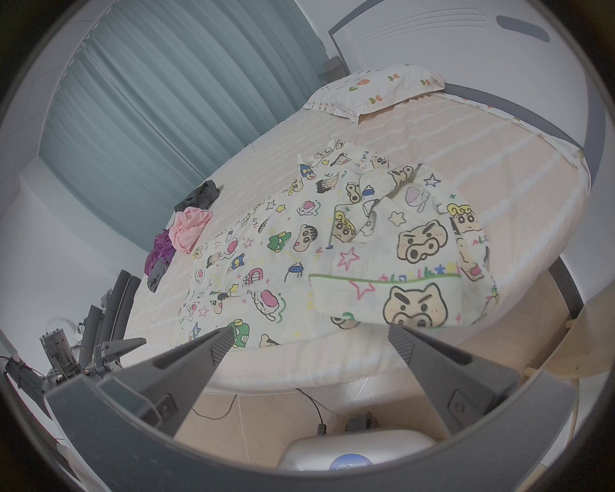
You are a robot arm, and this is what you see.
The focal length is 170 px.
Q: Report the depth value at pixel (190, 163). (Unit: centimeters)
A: 133.2
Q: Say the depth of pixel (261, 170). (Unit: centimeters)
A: 58.1
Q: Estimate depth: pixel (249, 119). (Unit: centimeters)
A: 120.6
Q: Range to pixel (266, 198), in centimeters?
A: 42.7
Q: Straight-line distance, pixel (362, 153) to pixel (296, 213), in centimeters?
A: 18.7
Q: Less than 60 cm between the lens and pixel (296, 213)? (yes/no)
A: Yes
